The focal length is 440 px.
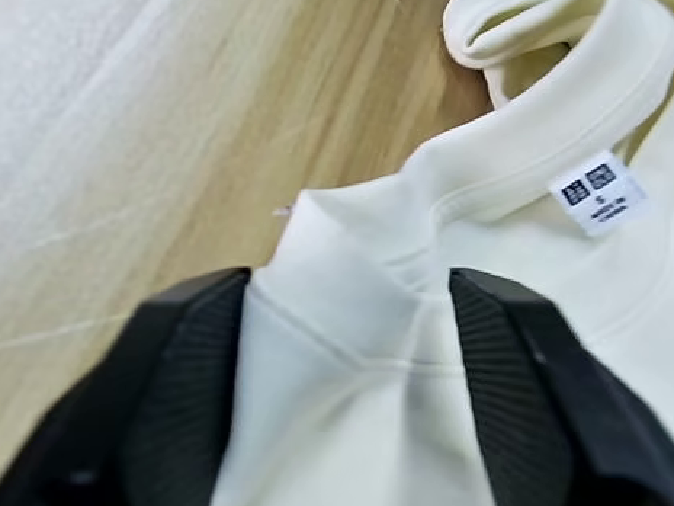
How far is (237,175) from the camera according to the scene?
0.349ft

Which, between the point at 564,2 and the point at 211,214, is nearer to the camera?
the point at 211,214

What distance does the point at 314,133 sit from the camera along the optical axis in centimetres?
12.0

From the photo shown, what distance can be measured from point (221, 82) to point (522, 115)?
0.280ft

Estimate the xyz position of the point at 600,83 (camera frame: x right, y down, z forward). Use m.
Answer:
(0.077, -0.050, 0.134)

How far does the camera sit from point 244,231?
0.10 m

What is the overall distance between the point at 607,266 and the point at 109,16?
0.15 meters

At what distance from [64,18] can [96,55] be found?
1.1 cm

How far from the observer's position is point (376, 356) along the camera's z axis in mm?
97

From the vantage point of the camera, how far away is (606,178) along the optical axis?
13.3 centimetres

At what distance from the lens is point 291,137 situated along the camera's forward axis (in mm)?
116

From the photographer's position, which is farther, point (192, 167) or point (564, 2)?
point (564, 2)

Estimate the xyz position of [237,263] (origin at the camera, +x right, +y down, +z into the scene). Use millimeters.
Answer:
(-23, 2, 99)

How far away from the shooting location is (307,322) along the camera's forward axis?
0.09m

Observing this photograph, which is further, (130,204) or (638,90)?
(638,90)

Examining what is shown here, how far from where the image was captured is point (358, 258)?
0.10 meters

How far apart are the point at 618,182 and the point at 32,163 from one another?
0.15 metres

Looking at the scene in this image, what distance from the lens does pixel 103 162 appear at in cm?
9.3

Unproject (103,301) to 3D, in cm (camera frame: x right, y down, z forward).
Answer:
(-4.7, 1.0, 8.6)

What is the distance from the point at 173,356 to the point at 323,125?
79mm

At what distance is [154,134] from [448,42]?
4.06 inches
